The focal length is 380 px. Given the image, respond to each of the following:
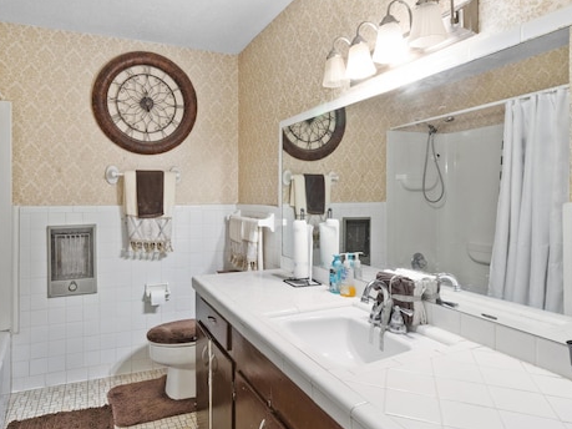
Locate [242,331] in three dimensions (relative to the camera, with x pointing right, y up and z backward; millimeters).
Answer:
(-164, -423, -1396)

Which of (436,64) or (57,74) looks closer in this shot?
(436,64)

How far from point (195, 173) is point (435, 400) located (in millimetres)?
2378

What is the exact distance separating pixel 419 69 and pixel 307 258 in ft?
3.30

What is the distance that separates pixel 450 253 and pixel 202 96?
220cm

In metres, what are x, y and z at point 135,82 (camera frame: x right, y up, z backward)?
(-1.10, 0.96, -2.67)

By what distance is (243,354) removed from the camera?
1.41 metres

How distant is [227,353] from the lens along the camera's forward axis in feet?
5.14

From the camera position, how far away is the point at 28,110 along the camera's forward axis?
7.74 feet

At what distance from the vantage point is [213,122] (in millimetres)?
2962

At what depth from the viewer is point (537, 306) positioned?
115 centimetres

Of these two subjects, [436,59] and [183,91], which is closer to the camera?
[436,59]

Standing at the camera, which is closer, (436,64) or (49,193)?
(436,64)

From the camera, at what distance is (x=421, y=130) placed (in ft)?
4.88

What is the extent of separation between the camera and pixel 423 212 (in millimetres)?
1502

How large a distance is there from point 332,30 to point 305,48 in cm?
24

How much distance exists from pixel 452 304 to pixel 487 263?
17cm

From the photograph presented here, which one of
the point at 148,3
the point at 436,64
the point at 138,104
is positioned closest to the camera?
the point at 436,64

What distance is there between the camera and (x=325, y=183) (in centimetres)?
201

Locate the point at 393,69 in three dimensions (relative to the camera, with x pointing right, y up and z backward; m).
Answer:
(0.42, 0.58, -1.59)

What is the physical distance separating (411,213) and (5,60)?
2620mm

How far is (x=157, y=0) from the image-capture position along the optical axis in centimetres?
215

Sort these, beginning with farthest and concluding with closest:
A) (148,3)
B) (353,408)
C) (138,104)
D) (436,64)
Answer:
(138,104) > (148,3) > (436,64) > (353,408)
